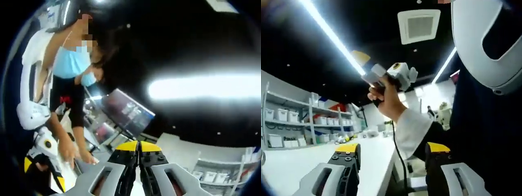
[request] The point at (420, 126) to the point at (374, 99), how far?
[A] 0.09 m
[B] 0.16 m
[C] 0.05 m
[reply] B
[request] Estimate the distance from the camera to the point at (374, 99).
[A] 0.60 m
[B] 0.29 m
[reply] B
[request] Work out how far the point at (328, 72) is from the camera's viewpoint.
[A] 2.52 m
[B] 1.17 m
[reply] A
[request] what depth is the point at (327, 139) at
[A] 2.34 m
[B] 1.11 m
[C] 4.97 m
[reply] A
